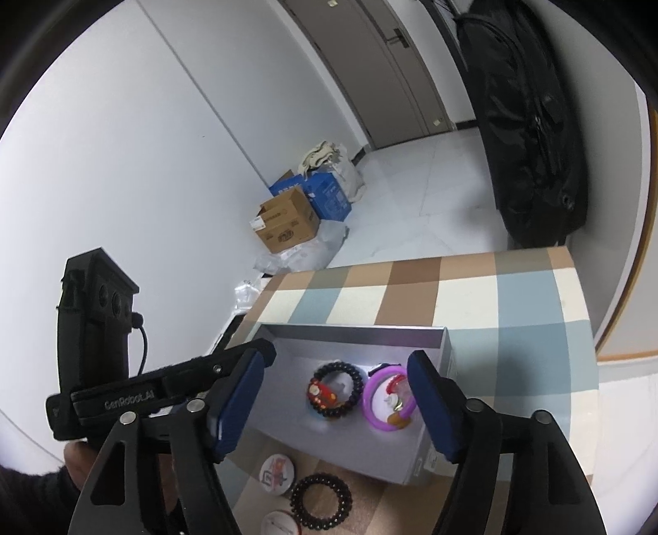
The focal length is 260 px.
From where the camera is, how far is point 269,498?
15.1cm

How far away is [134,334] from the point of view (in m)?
0.772

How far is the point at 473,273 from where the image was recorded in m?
0.238

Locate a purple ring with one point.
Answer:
[390, 398]

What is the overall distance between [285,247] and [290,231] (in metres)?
0.095

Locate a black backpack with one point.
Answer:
(532, 123)

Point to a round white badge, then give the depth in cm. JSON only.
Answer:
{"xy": [277, 475], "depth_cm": 16.4}

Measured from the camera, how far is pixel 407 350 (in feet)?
0.578

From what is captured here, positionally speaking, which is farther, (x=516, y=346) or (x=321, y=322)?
(x=321, y=322)

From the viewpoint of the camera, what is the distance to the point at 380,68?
1738 mm

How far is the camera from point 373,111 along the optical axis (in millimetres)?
2097

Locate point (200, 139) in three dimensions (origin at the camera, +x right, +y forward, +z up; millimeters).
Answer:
(-641, 1045, 648)

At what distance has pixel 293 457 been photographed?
0.180 meters

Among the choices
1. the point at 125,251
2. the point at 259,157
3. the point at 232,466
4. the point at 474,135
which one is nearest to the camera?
the point at 232,466

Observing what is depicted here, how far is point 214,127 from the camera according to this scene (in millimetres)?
1105

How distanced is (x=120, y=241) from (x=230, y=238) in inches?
21.51

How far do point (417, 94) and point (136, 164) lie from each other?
218.1 centimetres

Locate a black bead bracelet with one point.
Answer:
(336, 390)

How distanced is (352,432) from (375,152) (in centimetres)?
255.9

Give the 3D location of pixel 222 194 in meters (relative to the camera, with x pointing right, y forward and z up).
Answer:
(-0.525, 1.154, 0.369)

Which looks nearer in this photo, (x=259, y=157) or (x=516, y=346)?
(x=516, y=346)

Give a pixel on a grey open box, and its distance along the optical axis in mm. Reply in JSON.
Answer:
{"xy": [355, 332], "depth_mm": 188}

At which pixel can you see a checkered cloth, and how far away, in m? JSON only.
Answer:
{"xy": [516, 297], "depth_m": 0.187}
